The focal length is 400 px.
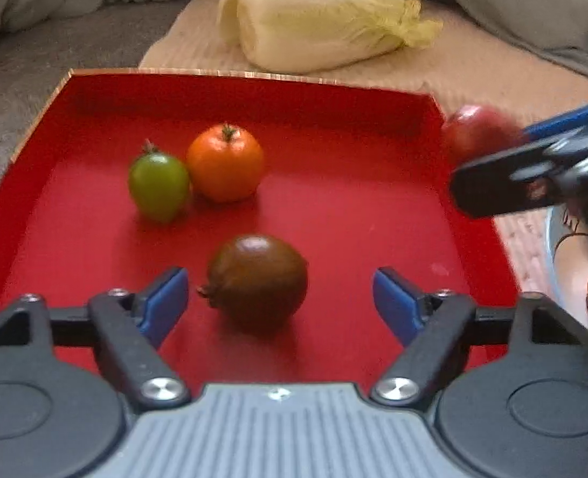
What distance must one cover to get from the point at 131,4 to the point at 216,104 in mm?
254

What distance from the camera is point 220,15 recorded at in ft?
0.894

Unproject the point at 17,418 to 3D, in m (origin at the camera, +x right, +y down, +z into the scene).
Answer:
(-0.043, 0.031, 0.048)

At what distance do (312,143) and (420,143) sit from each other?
7.3 cm

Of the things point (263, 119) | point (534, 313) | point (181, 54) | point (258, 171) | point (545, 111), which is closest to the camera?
point (534, 313)

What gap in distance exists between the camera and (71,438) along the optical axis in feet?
0.154

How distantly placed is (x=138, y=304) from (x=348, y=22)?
259mm

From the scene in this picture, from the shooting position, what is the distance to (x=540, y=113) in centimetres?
29.7

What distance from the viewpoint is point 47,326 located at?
0.078 meters

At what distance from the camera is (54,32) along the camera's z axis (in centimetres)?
32.3

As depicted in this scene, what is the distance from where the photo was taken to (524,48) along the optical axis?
38.8 cm

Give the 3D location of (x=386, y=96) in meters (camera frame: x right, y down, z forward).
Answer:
(0.060, -0.089, 0.237)

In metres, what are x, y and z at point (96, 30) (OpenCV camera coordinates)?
(-0.198, -0.202, 0.324)

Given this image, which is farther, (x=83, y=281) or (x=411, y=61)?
(x=411, y=61)

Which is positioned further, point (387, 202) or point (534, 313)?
point (387, 202)

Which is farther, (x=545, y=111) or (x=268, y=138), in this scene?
(x=545, y=111)

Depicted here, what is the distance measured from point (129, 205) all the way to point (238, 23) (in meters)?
0.175

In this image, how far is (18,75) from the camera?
0.273m

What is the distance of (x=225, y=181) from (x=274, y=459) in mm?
157

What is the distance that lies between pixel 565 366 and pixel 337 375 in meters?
0.111

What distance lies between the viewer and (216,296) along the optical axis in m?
0.146

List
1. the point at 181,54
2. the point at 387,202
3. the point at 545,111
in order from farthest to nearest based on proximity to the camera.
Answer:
the point at 545,111 > the point at 181,54 > the point at 387,202

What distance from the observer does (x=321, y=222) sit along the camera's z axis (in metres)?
0.207
